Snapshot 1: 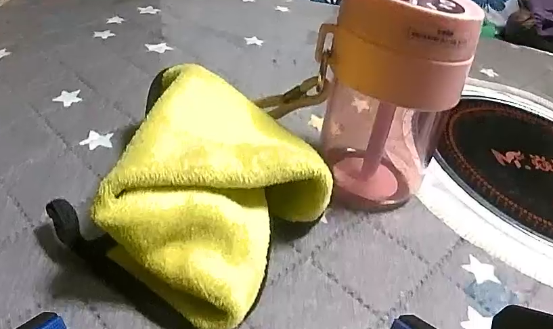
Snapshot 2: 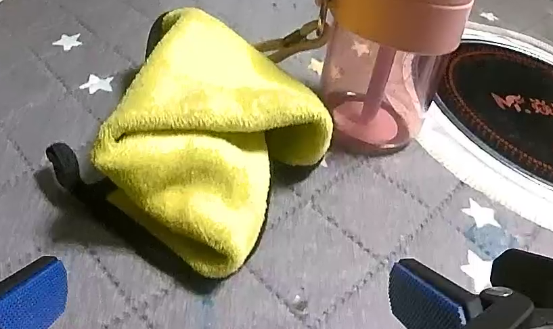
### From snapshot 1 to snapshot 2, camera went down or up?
Down.

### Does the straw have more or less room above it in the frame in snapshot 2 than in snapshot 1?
Less.

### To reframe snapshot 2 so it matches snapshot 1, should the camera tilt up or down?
Up.

